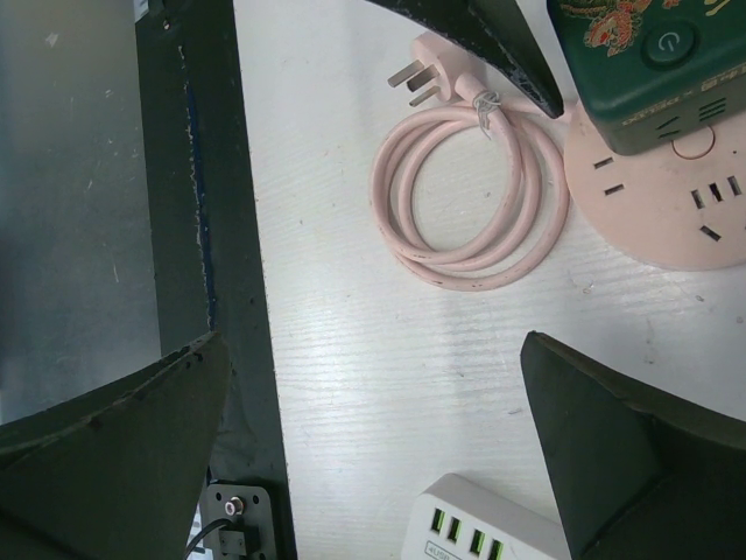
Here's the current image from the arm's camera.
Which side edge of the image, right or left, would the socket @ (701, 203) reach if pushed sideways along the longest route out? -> left
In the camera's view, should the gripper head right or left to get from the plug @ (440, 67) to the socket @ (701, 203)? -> right
